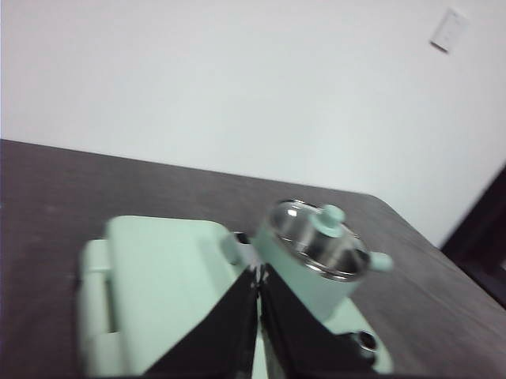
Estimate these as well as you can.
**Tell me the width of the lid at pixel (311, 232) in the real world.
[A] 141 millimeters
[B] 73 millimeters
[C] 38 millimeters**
A

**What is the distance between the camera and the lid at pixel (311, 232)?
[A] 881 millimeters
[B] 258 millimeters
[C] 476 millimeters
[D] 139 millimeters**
C

